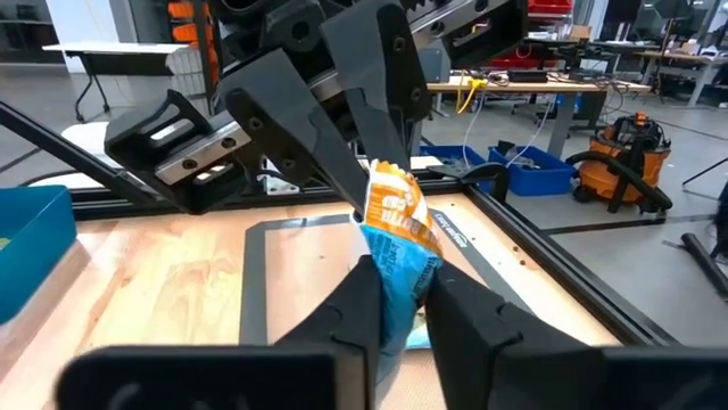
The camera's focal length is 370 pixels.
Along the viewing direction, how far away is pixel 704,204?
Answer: It's roughly 260.6 cm from the lens.
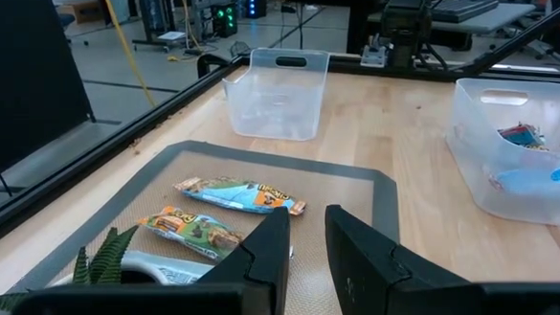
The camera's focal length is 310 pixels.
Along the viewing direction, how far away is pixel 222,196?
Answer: It's roughly 31.6 cm from the lens.
